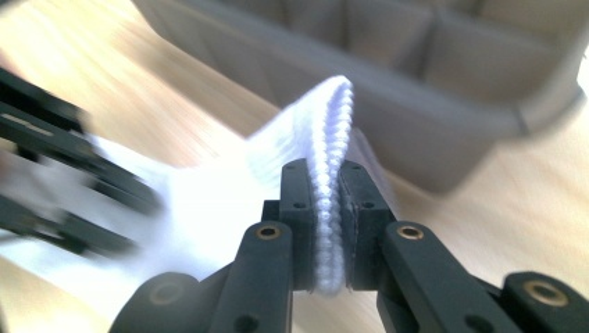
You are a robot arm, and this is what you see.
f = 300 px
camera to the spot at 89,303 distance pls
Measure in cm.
Approx. 16.9 centimetres
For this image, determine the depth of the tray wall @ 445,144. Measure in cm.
Approx. 11.3 centimetres
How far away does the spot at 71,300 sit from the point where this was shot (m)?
Approx. 0.172 metres
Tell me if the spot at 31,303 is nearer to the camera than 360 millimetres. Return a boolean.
True
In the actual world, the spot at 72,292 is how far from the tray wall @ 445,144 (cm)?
Approx. 21.1 centimetres
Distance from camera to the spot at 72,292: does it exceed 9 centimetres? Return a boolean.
True
